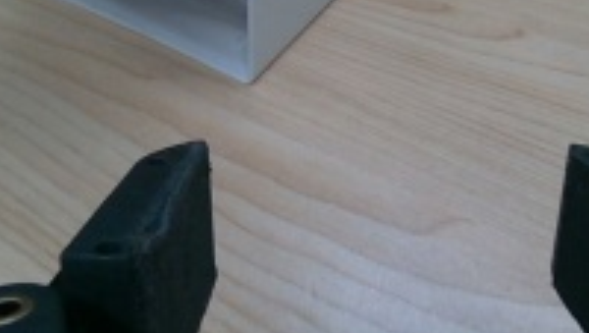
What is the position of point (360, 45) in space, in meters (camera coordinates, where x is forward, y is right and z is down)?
(0.263, 0.028, -0.050)

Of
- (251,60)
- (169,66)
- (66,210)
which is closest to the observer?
(66,210)

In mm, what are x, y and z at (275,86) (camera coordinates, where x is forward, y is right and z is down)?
(252, -7, -31)

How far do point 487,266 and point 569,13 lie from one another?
0.429 feet

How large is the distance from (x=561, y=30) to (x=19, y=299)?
9.59 inches

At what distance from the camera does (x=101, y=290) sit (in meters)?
0.074

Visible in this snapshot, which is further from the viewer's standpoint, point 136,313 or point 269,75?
point 269,75

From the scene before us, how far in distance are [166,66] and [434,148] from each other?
0.115 metres

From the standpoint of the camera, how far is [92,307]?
0.074m

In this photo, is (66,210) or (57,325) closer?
(57,325)

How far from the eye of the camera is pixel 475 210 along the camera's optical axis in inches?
8.23

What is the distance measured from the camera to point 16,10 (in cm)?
29.6

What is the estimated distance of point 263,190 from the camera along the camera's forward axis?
0.223 m

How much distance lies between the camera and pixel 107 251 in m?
0.076

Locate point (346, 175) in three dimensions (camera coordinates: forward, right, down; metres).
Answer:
(0.223, 0.018, 0.003)

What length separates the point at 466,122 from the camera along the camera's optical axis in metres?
0.233

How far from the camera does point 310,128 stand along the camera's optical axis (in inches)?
9.36

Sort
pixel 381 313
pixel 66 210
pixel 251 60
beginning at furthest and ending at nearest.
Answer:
pixel 251 60
pixel 66 210
pixel 381 313

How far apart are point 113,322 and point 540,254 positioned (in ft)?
0.517

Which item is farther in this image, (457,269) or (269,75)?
(269,75)

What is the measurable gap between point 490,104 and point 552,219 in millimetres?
53

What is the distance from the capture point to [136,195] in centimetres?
8.8

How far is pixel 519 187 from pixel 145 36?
0.543ft
